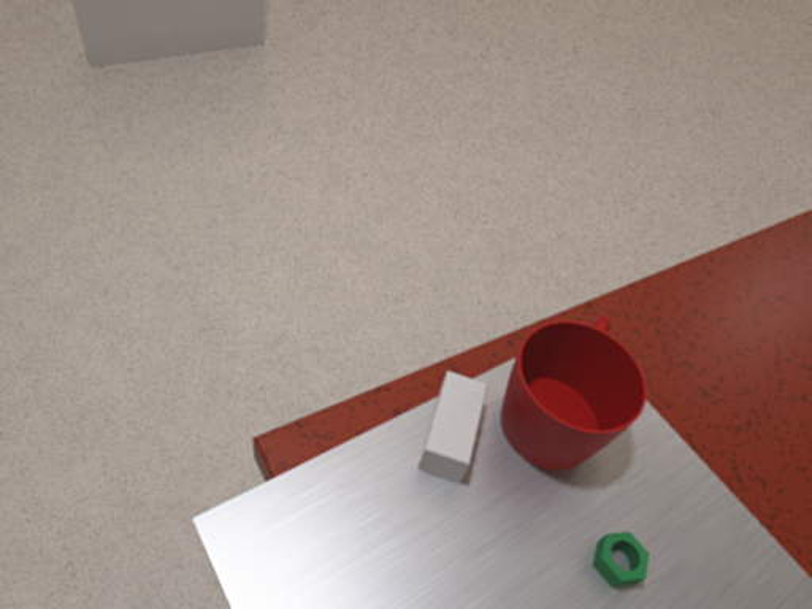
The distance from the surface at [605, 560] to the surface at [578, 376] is 118 mm.
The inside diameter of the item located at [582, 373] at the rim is 74 mm.
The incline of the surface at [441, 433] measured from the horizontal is 0°.
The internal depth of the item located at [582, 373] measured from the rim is 55 mm.
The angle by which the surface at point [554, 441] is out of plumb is 6°.
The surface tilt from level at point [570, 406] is 0°.
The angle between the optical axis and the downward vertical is 40°.
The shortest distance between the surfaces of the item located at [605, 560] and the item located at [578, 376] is 43 mm.
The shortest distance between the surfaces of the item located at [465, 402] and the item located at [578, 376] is 12 mm.
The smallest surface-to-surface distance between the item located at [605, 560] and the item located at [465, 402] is 87 mm.
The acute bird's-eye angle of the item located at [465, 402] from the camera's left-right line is 74°.
